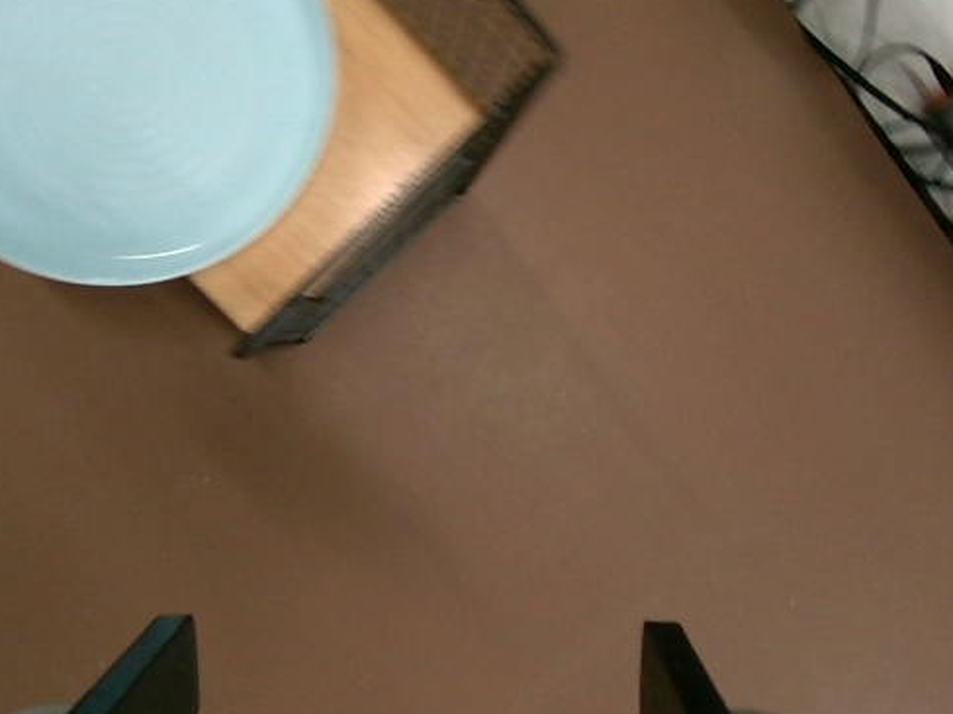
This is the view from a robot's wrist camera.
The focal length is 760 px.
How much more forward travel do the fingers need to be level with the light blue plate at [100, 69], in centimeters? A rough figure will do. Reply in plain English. Along where the gripper points, the separation between its tips and the light blue plate at [100, 69] is 19 centimeters.
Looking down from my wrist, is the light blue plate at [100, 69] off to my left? yep
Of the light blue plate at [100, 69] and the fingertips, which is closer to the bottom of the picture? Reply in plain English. The fingertips are closer to the bottom edge than the light blue plate at [100, 69].
